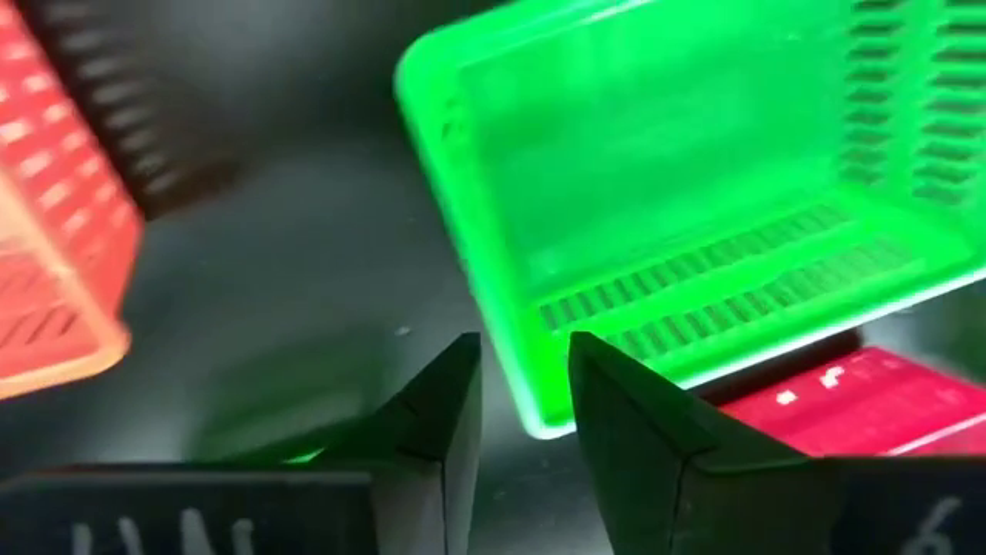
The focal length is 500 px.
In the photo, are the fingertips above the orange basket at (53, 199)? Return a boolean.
False.
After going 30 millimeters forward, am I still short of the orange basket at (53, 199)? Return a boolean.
False
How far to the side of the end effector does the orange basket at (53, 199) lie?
10.7 centimeters left.
